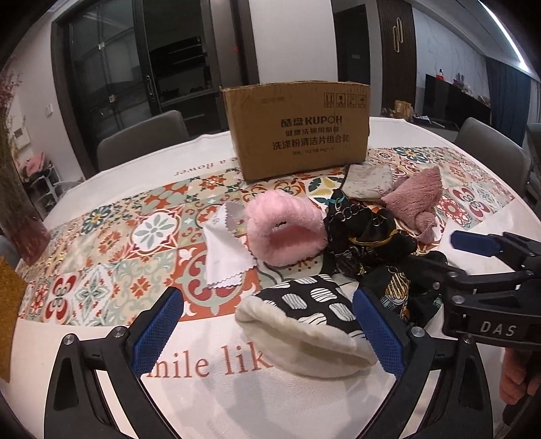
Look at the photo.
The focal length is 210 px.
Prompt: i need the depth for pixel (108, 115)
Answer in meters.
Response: 1.069 meters

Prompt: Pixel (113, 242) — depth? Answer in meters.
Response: 0.260 meters

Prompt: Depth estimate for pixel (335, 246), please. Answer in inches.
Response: 6.8 inches

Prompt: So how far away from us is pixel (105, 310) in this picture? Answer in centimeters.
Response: 17.5 centimeters

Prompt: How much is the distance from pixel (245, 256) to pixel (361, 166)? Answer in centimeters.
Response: 25.3 centimeters

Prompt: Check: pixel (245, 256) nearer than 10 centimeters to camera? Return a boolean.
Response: false

